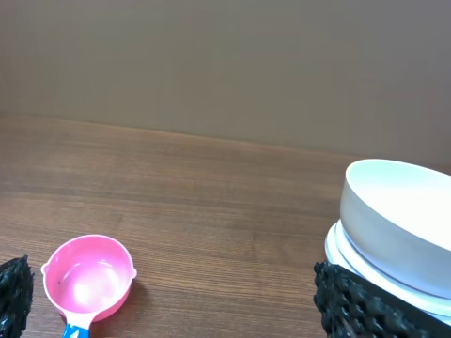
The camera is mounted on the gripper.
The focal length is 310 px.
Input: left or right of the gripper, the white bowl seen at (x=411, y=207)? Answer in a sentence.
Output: The side of the gripper that the white bowl seen at (x=411, y=207) is on is the right.
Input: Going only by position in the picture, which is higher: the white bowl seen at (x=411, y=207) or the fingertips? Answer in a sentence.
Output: In the picture, the white bowl seen at (x=411, y=207) appears higher than the fingertips.
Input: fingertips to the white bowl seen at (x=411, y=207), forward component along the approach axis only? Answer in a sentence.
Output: For the fingertips to be even with the white bowl seen at (x=411, y=207), the arm must advance 23.5 centimetres.
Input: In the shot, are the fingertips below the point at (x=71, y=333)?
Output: No.
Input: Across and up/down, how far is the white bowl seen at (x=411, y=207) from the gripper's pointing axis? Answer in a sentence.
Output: The sideways and vertical offset from the gripper's axis to the white bowl seen at (x=411, y=207) is 27.5 centimetres to the right and 12.8 centimetres down.
